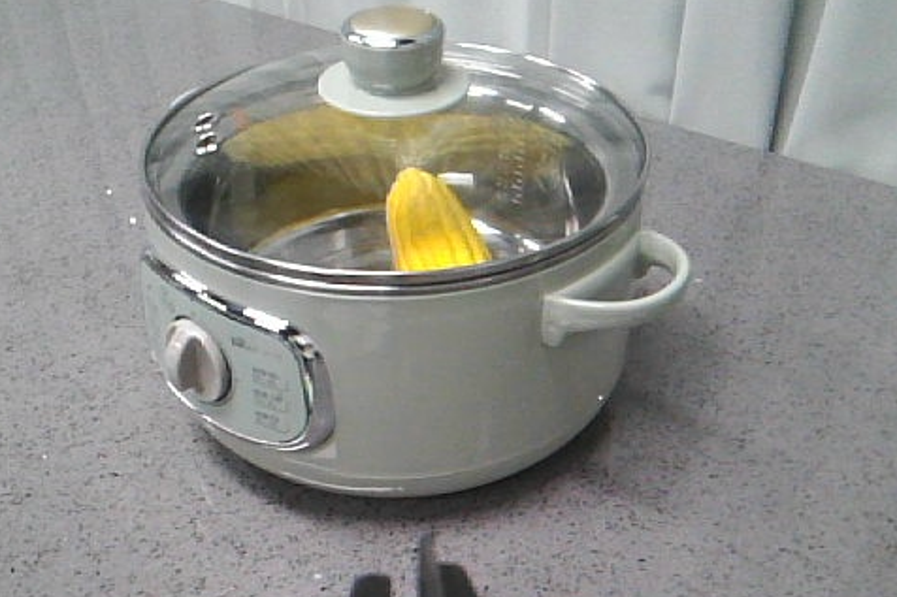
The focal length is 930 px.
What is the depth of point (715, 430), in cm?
49.0
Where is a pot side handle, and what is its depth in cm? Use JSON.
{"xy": [571, 315], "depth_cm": 37.3}
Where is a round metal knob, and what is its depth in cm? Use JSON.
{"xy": [391, 42], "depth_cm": 39.8}
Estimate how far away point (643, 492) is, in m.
0.457
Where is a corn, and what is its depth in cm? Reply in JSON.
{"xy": [432, 236], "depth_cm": 46.4}
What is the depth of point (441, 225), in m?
0.472
